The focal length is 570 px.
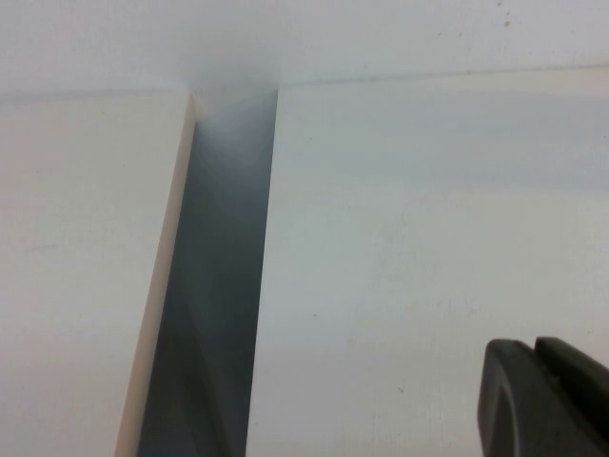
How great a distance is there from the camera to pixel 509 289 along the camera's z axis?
34.7 centimetres

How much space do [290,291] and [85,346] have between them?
0.424 ft

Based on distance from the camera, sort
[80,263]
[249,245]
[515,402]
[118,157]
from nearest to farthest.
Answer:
[515,402], [80,263], [118,157], [249,245]

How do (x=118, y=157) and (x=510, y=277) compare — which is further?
(x=118, y=157)

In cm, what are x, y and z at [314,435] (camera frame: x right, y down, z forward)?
(0.7, 9.7, 28.0)

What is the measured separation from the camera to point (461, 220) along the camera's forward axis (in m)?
0.41

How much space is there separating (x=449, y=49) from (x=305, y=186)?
246mm

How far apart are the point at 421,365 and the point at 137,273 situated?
0.21 m

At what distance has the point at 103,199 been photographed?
48.4 cm

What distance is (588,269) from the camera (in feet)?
1.17

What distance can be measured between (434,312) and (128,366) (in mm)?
181

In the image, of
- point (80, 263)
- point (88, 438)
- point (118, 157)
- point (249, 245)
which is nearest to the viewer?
point (88, 438)

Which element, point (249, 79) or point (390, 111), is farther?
point (249, 79)

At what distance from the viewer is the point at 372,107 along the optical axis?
0.56 m

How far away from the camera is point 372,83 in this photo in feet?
1.98

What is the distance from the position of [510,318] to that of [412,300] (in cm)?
5.6

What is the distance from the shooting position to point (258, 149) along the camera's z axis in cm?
67.9

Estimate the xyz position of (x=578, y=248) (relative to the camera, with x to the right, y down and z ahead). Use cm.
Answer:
(17.8, 0.8, 37.2)

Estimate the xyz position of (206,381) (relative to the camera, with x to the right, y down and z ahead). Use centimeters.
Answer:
(-14.9, 22.8, 90.6)

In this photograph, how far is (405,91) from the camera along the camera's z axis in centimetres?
58.2

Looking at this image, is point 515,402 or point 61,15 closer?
point 515,402

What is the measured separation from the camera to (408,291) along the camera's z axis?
353mm

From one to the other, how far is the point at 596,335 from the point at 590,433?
266 millimetres
